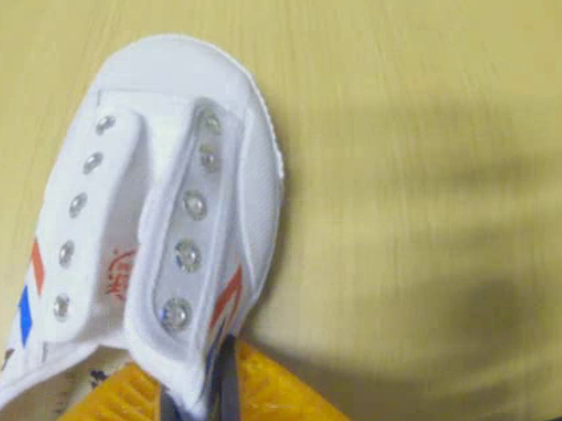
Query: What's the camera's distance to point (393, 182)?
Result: Approximately 20.4 centimeters.
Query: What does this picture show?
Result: A white canvas shoe without laces, with red and blue markings, lies on a light wood-look surface, with the orange and dark parts of a gripper at the bottom edge.
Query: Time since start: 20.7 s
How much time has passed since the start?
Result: 20.7 s
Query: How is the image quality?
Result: The image is somewhat soft and grainy, though the scene is well lit.
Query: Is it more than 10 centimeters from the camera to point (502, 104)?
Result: Yes
